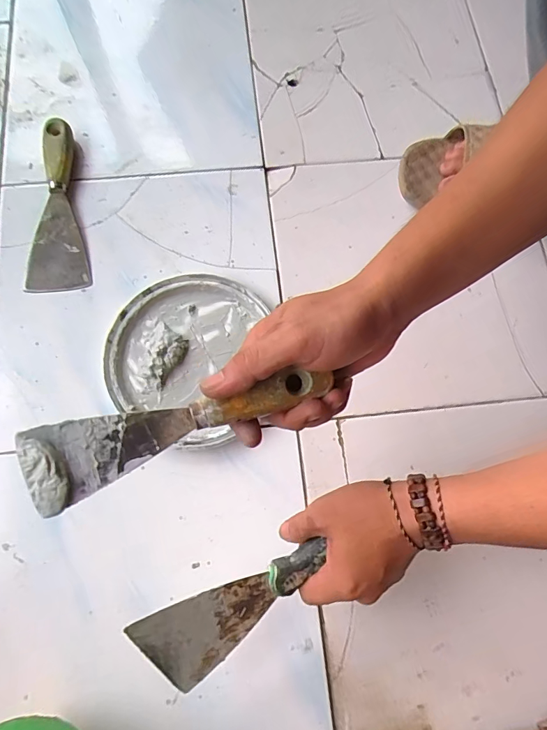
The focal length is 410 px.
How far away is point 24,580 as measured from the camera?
37.4cm

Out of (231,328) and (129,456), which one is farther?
(231,328)

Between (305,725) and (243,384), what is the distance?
1.038 feet

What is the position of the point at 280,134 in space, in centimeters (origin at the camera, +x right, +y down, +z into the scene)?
(0.9, -28.3, 50.9)

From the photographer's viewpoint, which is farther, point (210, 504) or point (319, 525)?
point (210, 504)

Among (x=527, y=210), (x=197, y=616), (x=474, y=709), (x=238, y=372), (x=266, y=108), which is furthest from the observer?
(x=266, y=108)

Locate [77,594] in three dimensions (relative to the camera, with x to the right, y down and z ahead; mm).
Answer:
(-177, 207, 374)

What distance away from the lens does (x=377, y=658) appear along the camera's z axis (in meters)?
0.361

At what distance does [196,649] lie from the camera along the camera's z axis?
1.002 feet

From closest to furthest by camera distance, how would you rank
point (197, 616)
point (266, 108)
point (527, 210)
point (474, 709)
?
point (527, 210), point (197, 616), point (474, 709), point (266, 108)

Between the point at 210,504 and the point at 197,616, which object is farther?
the point at 210,504

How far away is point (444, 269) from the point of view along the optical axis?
25.5cm

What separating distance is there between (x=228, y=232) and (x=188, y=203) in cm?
5.7

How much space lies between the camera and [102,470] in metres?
0.228

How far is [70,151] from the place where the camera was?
0.484 metres

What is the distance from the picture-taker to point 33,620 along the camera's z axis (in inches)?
14.41

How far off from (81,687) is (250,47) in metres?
0.758

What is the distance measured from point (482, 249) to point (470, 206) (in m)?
0.029

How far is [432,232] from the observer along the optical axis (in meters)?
0.245

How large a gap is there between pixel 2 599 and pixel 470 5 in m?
0.931

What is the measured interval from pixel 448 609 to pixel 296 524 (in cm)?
18.0

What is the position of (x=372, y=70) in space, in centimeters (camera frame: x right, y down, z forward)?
(13.1, -39.1, 55.0)

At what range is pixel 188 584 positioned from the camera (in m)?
0.373
